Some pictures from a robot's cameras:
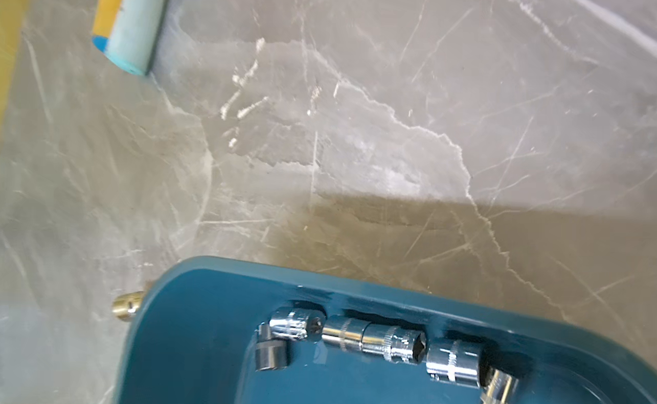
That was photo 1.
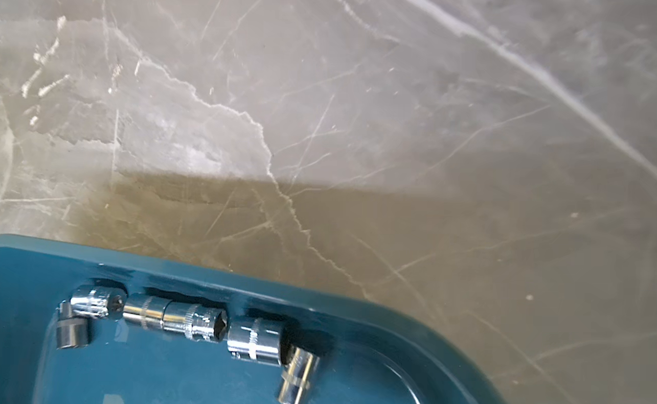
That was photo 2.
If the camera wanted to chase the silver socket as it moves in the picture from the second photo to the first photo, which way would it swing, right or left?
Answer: right
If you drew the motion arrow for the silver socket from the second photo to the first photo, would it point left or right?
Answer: right
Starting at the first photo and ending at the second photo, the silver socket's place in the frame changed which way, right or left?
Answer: left
